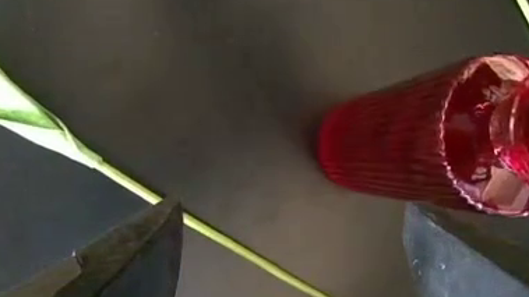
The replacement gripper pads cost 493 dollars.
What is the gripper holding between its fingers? Nothing, it's empty
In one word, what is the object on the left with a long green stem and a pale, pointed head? Flower
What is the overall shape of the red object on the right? It is roughly cylindrical, with a round rim.
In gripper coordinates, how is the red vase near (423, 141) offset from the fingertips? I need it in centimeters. 4.5cm right, 0.5cm up and 4.5cm forward to get there.
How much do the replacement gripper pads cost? 493 dollars
